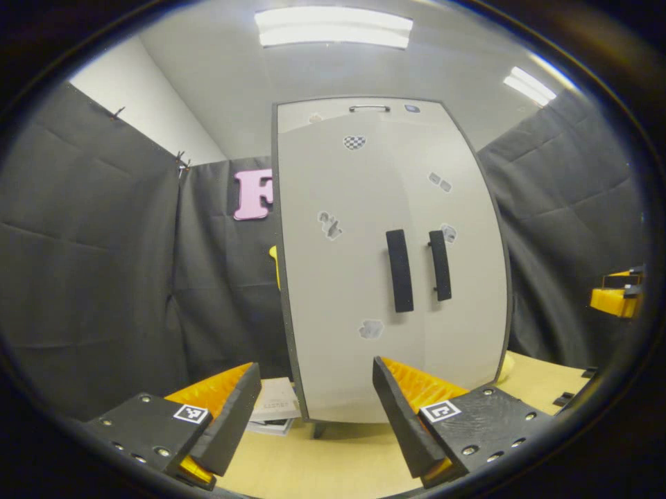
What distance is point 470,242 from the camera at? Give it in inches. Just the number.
17.9
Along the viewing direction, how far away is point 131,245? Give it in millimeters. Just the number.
663
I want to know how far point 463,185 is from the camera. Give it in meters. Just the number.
0.479
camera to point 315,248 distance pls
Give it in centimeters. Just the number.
45.7
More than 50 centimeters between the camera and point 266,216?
yes
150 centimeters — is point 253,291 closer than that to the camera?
yes
